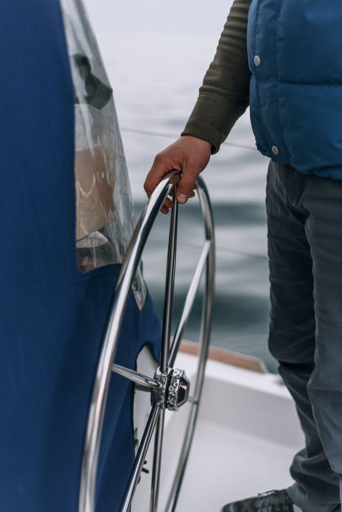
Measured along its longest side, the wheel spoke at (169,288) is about 0.36 m.
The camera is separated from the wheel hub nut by 1.76 m.
